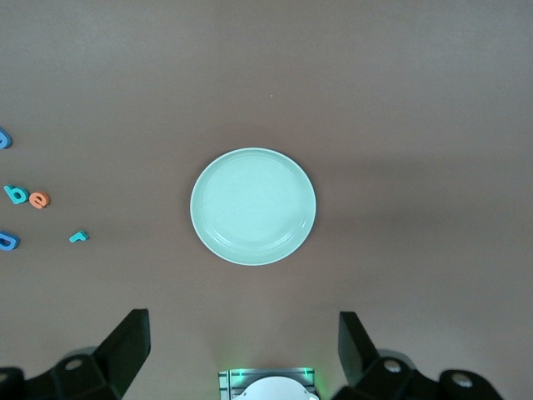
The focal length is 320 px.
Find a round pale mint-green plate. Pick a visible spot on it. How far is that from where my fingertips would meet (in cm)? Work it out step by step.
Where the fingertips would meet: at (247, 318), depth ≈ 16.4 cm
Round pale mint-green plate: at (252, 199), depth ≈ 52.6 cm
Ahead = object depth - fingertip depth = 52.6 - 16.4 = 36.2 cm
Right of the fingertips ≈ -1.5 cm
Down from the fingertips ≈ -6.3 cm
Straight-line distance = sqrt(ahead^2 + right^2 + down^2) = sqrt(36.2^2 + (-1.5)^2 + (-6.3)^2) = 36.8 cm
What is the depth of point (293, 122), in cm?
49.2
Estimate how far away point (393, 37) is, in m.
0.457
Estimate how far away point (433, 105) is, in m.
0.492
